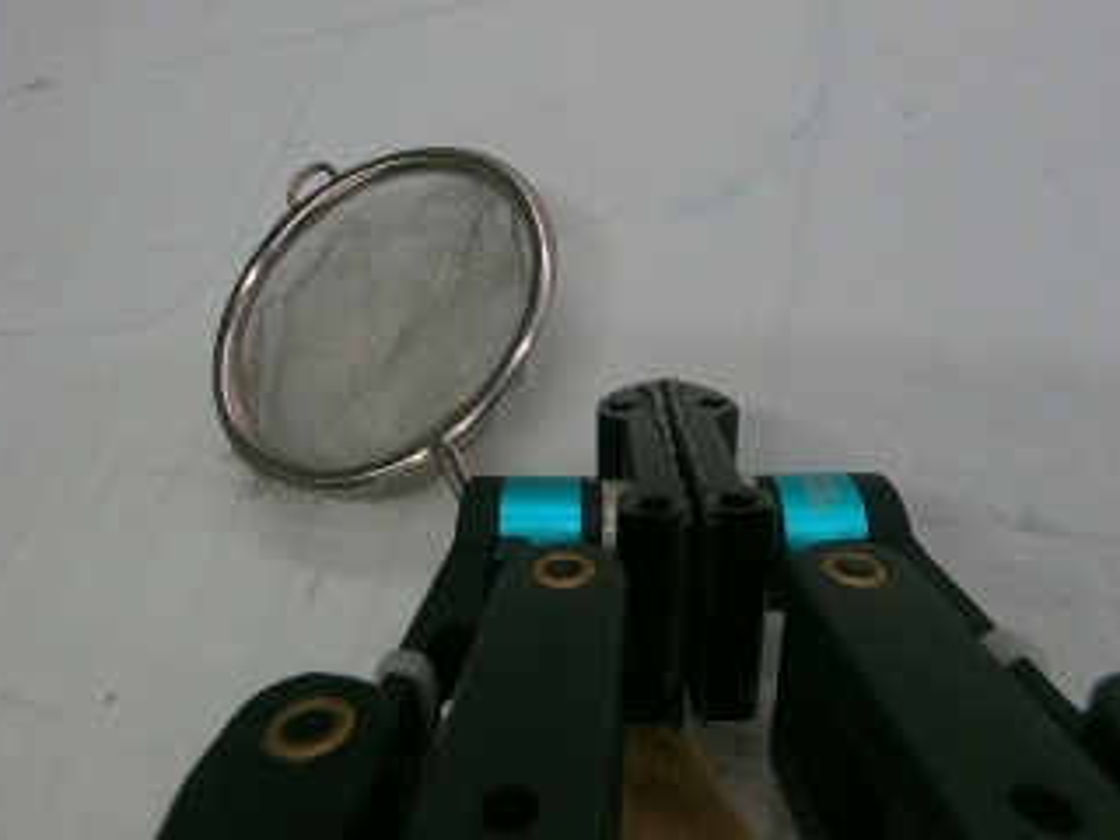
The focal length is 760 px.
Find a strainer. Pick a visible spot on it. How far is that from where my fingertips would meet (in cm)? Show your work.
Where the fingertips would meet: at (640, 463), depth ≈ 11.2 cm
Strainer: at (386, 306), depth ≈ 13.3 cm
Ahead = object depth - fingertip depth = 13.3 - 11.2 = 2.1 cm
Right of the fingertips ≈ -4.3 cm
Down from the fingertips ≈ -2.6 cm
Straight-line distance = sqrt(ahead^2 + right^2 + down^2) = sqrt(2.1^2 + (-4.3)^2 + (-2.6)^2) = 5.4 cm
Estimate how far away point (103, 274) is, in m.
0.20
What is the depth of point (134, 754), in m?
0.13
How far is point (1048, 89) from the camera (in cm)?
12.2
